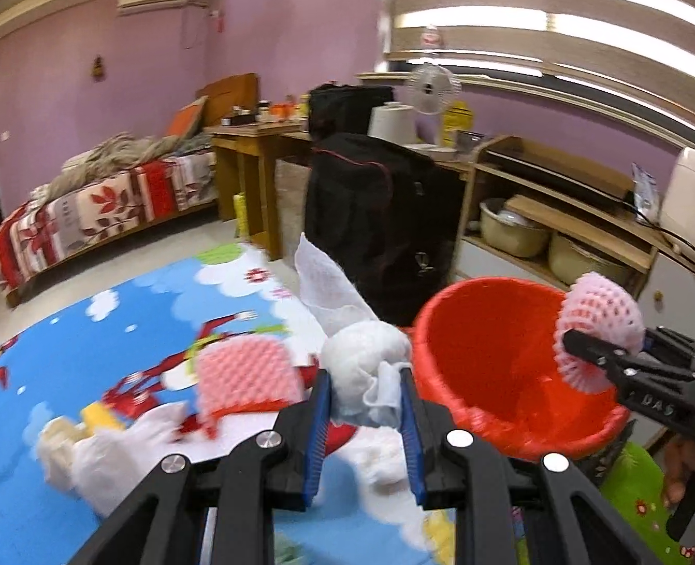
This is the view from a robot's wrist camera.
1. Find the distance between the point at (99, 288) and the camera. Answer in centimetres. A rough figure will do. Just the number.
151
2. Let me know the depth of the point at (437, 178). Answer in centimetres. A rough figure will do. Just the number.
80
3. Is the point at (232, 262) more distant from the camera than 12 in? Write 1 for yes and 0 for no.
1
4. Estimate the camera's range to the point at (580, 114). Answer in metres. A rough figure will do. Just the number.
0.66
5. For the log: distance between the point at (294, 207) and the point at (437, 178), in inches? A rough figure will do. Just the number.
31
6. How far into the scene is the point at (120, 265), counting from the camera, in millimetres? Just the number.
1730
